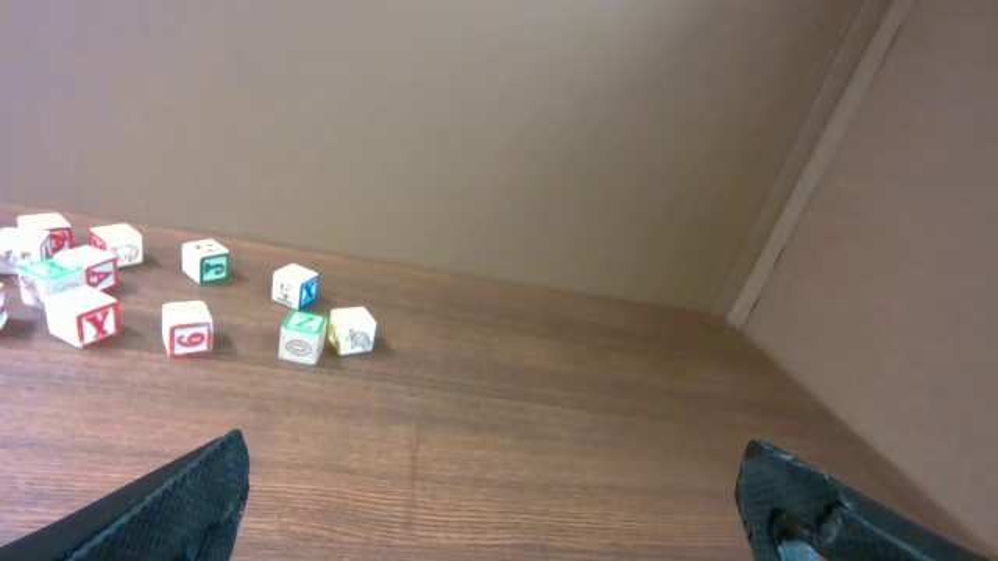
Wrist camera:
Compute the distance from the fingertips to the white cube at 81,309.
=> The white cube at 81,309 is 0.392 m away.
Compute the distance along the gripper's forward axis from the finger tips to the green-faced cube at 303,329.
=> Approximately 0.276 m.
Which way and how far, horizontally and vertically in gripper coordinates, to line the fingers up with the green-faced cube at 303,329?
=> The gripper should go 0.154 m to the left and 0.132 m down.
